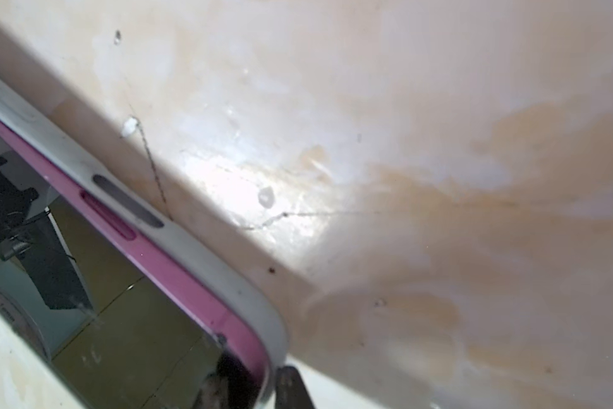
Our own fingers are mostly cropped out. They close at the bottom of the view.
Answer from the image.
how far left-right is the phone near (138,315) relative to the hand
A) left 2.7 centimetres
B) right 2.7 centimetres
A
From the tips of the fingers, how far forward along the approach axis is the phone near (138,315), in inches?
0.8 inches
